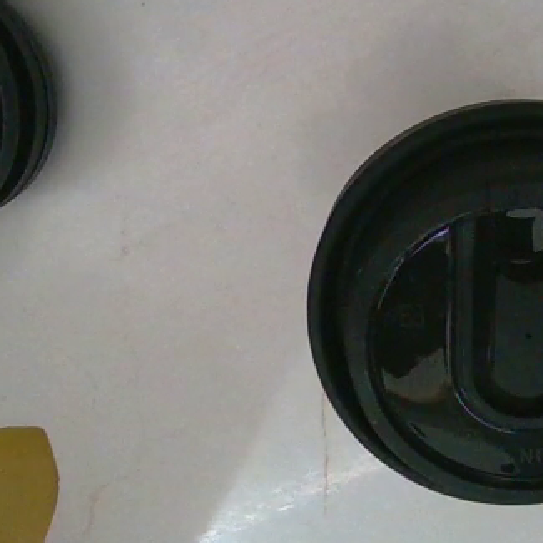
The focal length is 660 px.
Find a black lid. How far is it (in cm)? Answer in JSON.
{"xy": [520, 299], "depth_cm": 12.2}
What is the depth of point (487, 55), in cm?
23.0
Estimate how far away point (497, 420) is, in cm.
12.9
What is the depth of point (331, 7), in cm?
22.9
